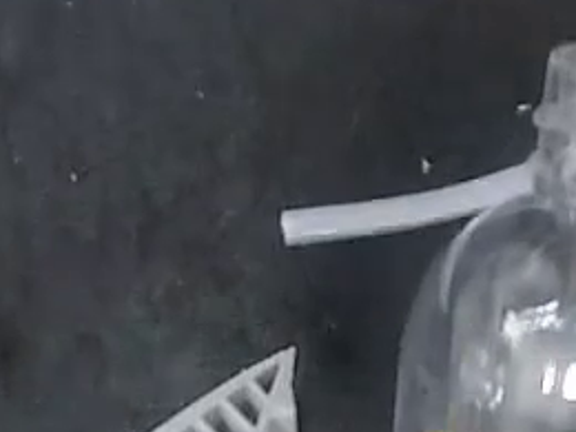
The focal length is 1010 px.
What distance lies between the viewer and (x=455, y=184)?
0.124 metres

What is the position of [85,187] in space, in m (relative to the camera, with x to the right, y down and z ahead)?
(-0.025, -0.004, 0.129)

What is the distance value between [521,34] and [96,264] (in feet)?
0.199

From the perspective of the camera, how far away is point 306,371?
13.5cm

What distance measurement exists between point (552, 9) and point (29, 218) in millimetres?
69

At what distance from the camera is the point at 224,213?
0.420 feet

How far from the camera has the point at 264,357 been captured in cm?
13.5

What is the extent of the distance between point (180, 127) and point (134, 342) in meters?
0.030

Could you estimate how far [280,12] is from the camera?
11.9 cm

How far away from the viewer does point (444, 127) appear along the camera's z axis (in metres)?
0.122

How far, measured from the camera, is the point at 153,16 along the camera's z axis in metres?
0.121

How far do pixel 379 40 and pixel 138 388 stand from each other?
2.23 inches

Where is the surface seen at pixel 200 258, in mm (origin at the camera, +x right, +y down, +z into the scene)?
(-11, 5, 131)

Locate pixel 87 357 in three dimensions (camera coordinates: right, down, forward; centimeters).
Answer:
(-2.6, 1.9, 13.7)

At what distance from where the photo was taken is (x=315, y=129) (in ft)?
0.405

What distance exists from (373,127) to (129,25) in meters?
0.031

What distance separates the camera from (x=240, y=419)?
11.3 centimetres
